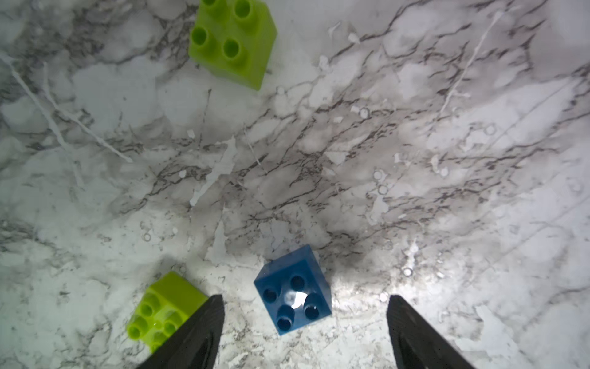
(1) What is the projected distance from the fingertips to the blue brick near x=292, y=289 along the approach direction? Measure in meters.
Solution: 0.006 meters
